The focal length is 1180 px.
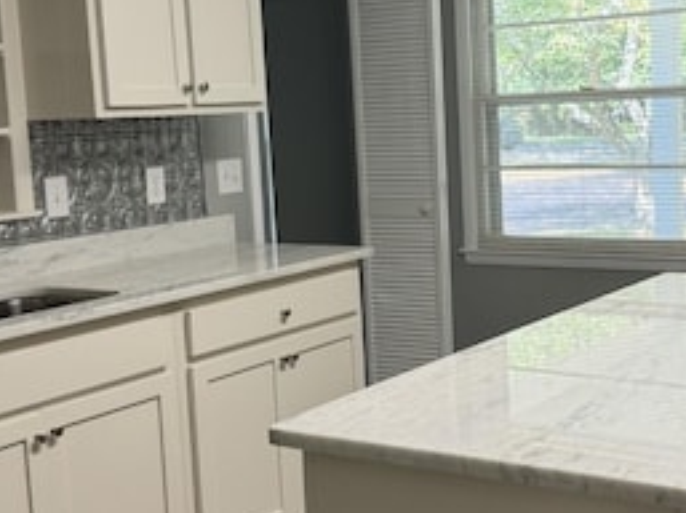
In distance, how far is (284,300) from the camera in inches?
143

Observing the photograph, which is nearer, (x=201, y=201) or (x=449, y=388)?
(x=449, y=388)

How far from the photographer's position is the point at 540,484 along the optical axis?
5.16 ft

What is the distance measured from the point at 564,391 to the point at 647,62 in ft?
10.3

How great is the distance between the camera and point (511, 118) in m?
5.17

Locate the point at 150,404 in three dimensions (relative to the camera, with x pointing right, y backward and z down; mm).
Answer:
(-506, -3230, 394)

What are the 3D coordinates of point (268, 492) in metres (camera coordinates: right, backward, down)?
(-0.22, -3.64, 0.71)

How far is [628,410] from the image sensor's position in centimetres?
181

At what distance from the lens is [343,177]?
591 centimetres

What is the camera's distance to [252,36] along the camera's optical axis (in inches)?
154

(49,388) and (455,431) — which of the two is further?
(49,388)

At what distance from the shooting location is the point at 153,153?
4.02 meters

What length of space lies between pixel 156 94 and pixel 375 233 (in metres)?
1.64

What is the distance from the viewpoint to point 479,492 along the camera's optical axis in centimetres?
167

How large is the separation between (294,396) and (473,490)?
2.05 m

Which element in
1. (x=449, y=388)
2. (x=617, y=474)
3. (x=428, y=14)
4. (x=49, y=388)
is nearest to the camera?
(x=617, y=474)

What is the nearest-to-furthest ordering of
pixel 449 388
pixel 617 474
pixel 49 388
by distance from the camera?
1. pixel 617 474
2. pixel 449 388
3. pixel 49 388

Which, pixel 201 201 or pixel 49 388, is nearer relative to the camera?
pixel 49 388

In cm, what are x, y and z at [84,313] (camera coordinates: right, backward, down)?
(-63, -300, 14)

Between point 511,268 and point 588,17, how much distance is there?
1148 millimetres

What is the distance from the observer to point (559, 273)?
200 inches

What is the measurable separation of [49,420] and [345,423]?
1330mm

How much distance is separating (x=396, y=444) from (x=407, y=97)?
3.24 metres
